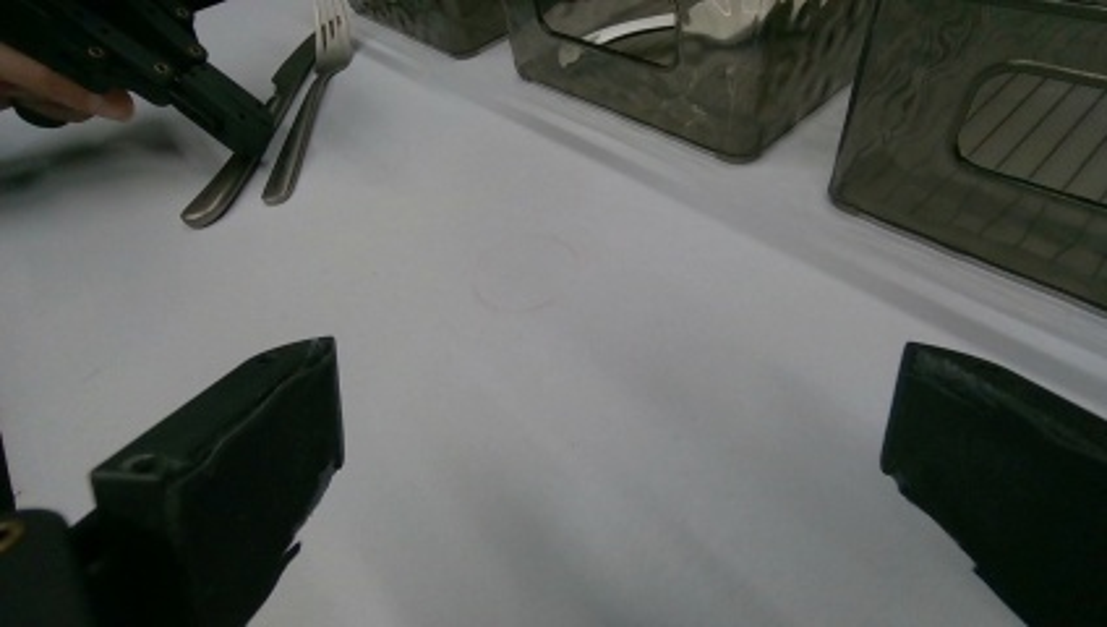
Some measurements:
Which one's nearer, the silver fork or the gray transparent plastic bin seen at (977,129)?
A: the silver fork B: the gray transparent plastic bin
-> B
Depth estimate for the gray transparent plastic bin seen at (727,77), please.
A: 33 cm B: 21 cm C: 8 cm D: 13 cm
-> B
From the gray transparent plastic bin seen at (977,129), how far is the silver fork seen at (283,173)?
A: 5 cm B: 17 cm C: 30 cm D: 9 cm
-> C
